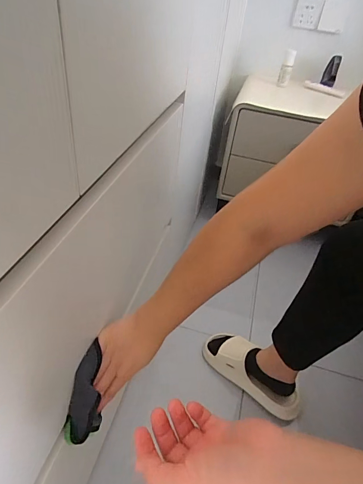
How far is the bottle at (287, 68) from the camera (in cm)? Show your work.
Edge pixels: (292, 49), (281, 86)
Real span ≈ 13.5 cm
Span in the image = sqrt((292 - 281)^2 + (86 - 49)^2) = 39 px
Focal length ≈ 330 px
Depth = focal length * real span / span in the image = 330 * 13.5 / 39 = 114.2 cm
